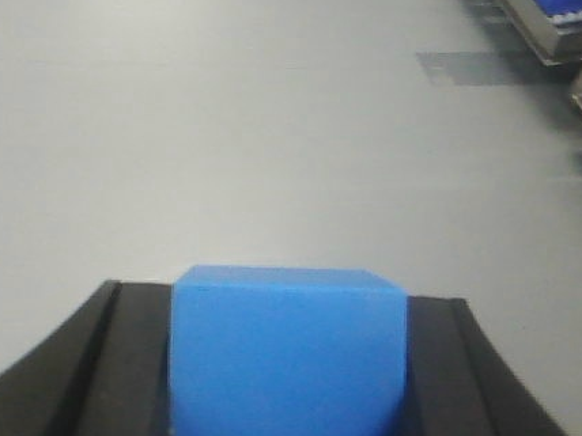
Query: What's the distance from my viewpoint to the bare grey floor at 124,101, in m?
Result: ~1.52 m.
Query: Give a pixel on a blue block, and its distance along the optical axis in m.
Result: 288,406, 0.10 m
